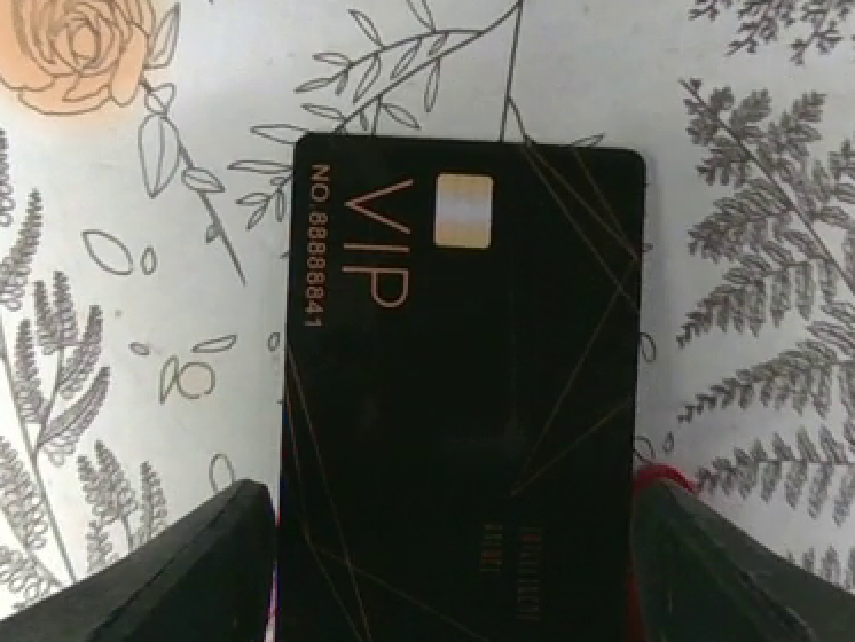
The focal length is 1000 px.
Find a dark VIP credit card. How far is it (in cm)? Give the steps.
Location: (464, 241)
Edge pixels: (288, 412), (631, 426)
Size in the image = √((631 - 288)² + (426 - 412)²) = 343 px
Real size ≈ 5.4 cm
Distance from the camera = focal length × real size / size in the image = 1000 × 5.4 / 343 = 15.7 cm
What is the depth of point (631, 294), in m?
0.154
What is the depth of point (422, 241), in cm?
15.1
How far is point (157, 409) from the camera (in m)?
0.157
